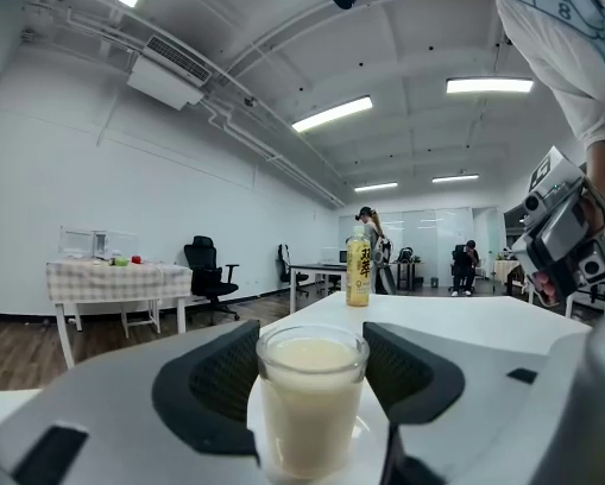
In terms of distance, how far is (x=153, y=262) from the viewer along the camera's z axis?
1.473m

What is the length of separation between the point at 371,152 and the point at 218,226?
4.219 m

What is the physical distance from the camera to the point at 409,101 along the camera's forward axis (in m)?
2.468

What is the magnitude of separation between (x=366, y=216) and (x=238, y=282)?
2445mm

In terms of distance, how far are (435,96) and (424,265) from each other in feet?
14.395

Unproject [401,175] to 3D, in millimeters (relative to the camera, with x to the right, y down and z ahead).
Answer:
(3197, -2201, 5159)

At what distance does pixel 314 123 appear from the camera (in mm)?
2328

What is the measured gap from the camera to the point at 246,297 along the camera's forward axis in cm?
329.5

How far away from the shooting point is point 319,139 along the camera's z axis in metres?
4.012

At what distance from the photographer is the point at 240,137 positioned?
261.6cm

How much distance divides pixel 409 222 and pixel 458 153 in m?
2.462

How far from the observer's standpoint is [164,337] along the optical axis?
1488 millimetres

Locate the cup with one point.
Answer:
(309, 408)

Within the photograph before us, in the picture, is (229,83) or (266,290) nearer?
(229,83)

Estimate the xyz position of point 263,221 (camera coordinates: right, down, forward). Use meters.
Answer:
(-0.818, -0.433, 3.687)

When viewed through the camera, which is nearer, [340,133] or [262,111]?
[262,111]

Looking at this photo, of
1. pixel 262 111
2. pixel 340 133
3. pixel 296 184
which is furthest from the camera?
pixel 296 184

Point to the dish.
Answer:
[376, 420]

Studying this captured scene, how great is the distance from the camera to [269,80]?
2275mm
